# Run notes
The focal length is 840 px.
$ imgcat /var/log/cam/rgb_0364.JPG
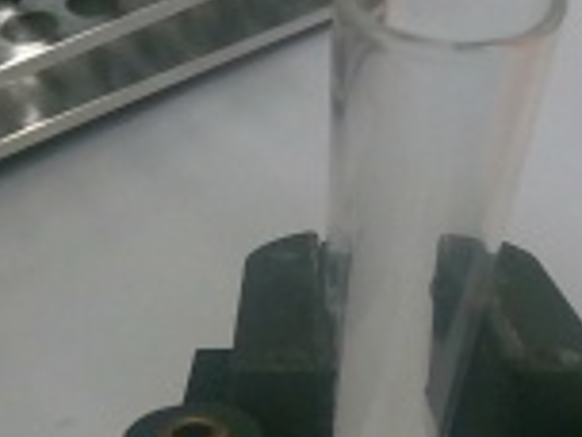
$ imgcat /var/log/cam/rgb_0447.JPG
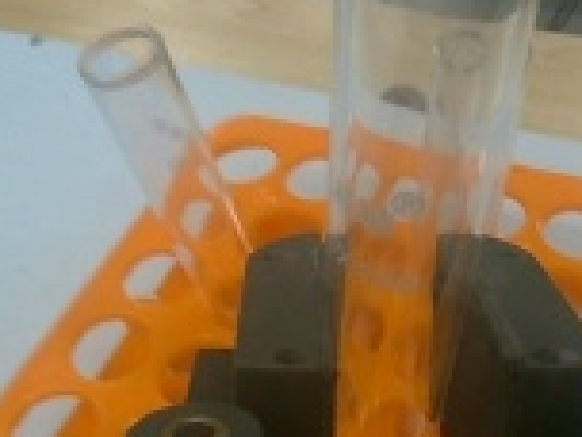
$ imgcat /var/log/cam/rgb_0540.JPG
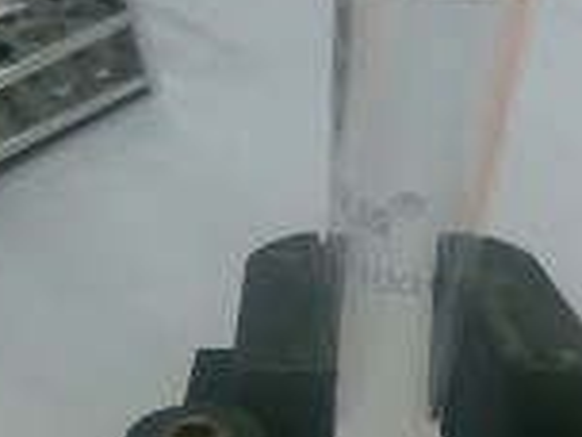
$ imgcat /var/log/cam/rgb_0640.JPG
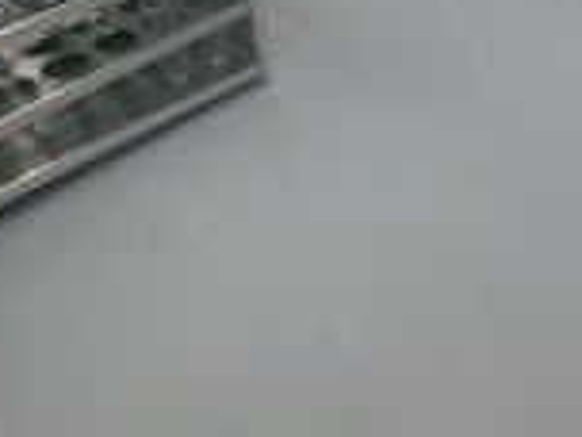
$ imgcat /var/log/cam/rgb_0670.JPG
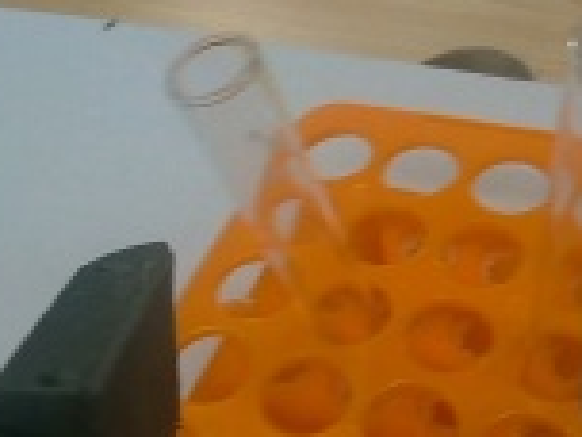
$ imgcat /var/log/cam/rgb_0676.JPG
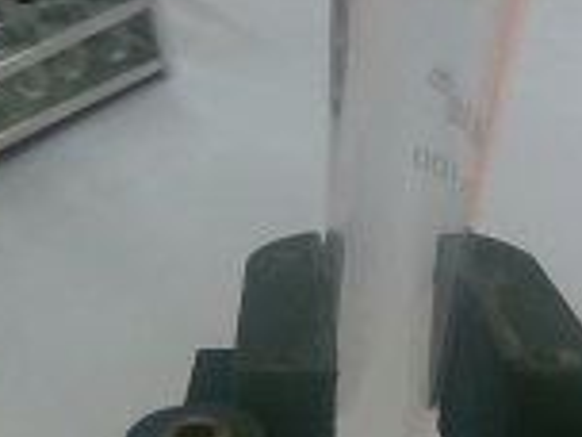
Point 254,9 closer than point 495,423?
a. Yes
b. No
b
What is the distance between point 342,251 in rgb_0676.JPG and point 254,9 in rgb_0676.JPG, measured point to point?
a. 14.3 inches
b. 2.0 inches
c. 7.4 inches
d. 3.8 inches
a
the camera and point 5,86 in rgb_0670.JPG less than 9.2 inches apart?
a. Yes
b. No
b
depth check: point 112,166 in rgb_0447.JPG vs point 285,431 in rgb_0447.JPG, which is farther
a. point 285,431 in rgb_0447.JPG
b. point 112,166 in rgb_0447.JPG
b
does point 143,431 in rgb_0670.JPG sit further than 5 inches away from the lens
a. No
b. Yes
a
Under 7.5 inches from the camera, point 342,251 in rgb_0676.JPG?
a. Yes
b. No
a
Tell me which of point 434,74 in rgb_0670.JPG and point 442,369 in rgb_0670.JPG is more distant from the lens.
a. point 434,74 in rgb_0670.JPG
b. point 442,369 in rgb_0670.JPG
a
